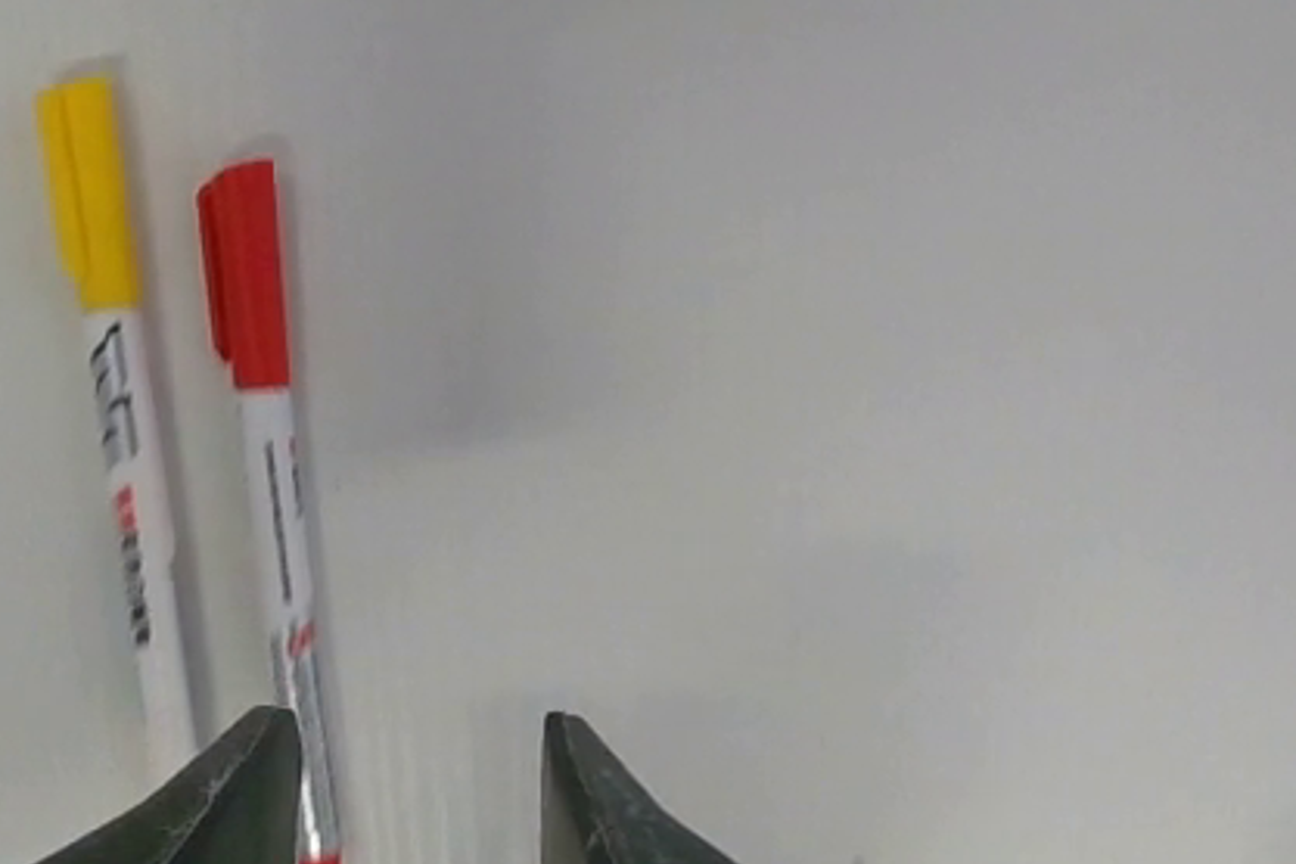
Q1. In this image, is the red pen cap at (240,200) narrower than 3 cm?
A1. Yep.

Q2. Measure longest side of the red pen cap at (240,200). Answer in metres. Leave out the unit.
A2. 0.040

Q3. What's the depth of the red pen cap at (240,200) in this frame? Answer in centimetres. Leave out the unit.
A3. 22.3

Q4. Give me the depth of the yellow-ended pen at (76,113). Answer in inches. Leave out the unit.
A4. 8.3

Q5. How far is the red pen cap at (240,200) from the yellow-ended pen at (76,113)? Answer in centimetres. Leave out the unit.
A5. 3.1

